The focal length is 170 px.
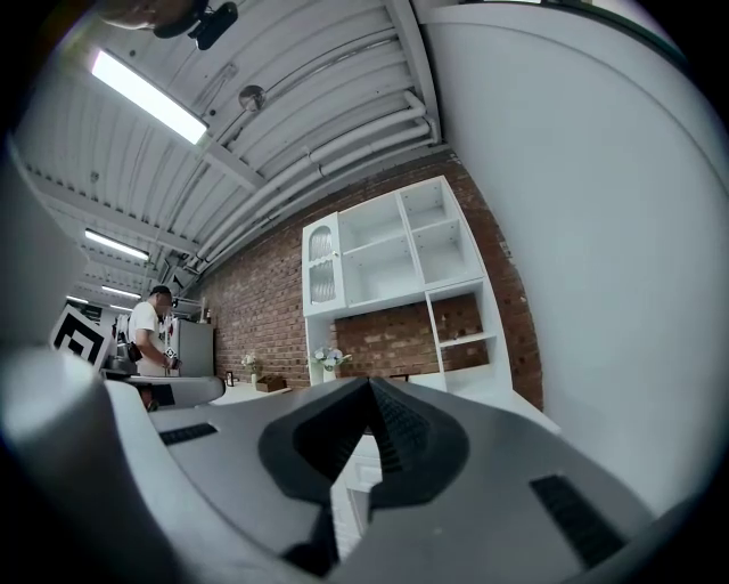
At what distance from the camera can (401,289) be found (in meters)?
1.051

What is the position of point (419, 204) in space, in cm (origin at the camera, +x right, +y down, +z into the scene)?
(34.0, -57.8, 103.3)

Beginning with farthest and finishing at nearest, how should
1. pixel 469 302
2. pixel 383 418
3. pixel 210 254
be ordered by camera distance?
pixel 210 254 → pixel 469 302 → pixel 383 418

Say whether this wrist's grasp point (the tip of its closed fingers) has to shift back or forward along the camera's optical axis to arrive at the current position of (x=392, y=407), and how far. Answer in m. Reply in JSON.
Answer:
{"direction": "back", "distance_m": 0.029}

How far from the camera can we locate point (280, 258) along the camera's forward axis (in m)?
1.672

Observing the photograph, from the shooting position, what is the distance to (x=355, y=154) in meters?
1.190

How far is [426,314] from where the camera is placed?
1.018 meters

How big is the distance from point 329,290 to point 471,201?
1160mm

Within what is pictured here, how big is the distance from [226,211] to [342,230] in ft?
6.819

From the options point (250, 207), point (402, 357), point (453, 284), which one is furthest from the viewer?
point (250, 207)

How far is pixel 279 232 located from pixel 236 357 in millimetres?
1572

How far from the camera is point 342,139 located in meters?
1.070

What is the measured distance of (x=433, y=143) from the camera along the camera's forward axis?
113.3cm

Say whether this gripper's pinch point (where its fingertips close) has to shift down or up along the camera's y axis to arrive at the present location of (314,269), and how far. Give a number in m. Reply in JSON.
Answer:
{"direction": "up", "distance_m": 0.196}

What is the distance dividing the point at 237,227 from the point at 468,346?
2.635 metres

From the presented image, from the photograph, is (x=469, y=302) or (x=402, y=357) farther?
(x=402, y=357)

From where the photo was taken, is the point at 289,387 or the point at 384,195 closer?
the point at 384,195

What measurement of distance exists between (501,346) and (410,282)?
60.4 cm

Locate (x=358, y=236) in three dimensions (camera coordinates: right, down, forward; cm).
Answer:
(-7.1, -41.5, 123.1)

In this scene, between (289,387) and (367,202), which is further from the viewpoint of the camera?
(289,387)

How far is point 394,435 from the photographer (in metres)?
0.075

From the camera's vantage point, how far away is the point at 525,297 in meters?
0.804

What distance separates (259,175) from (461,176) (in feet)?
6.571

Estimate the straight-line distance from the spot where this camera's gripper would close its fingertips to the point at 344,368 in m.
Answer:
1.163

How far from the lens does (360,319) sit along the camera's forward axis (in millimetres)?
1184

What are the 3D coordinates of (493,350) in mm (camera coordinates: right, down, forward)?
(587, 269, 677)

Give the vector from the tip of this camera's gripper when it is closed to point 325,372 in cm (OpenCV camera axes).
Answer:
(-23.4, 39.5, 80.1)
